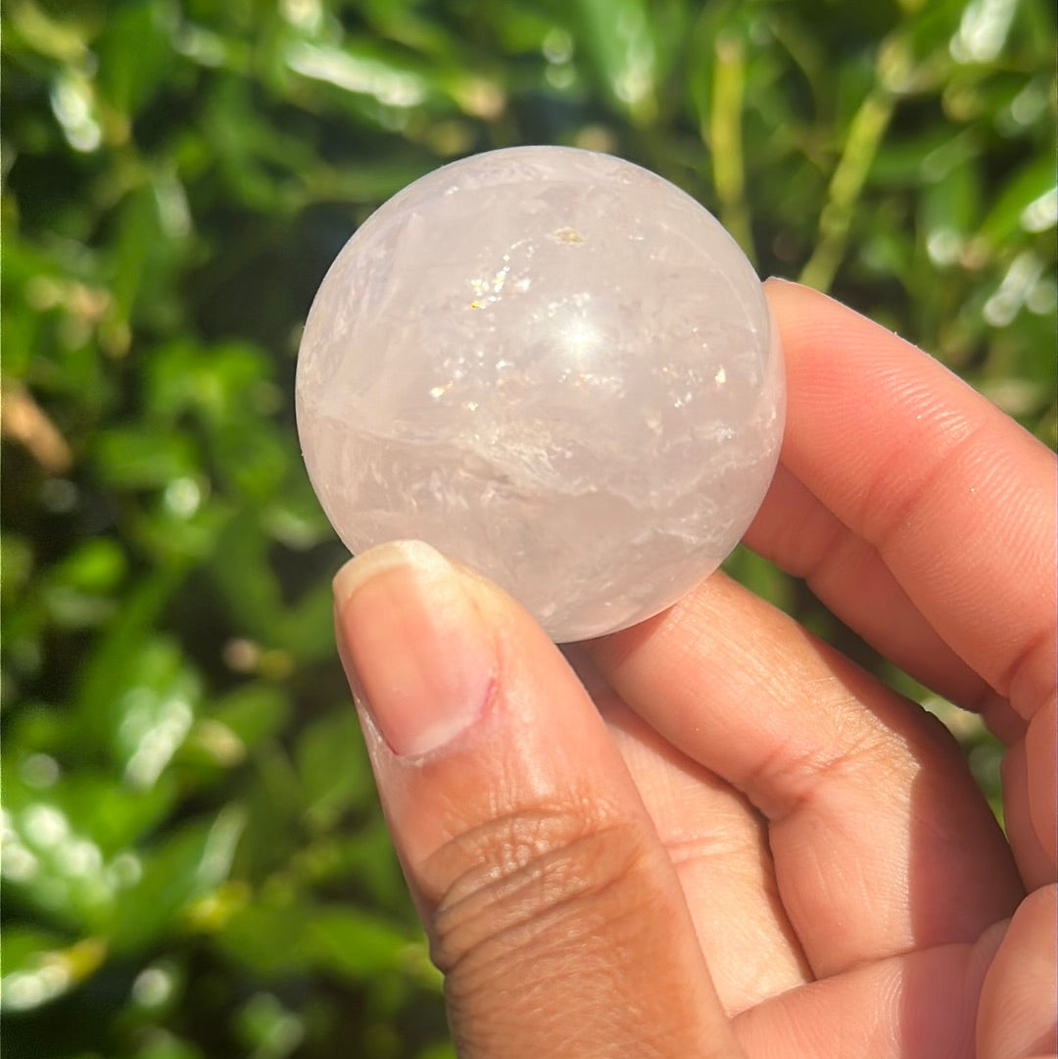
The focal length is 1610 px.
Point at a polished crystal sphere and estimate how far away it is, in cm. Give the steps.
Location: (547, 384)
Edge pixels: (335, 265), (758, 504)
Apparent size = sqrt((758 - 335)^2 + (504 - 265)^2) = 486 px
True size ≈ 4.2 cm
Distance = focal length * true size / apparent size = 1610 * 4.2 / 486 = 13.9 cm
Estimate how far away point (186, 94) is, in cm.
18.2
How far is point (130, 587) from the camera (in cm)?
18.2
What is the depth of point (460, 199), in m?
0.144
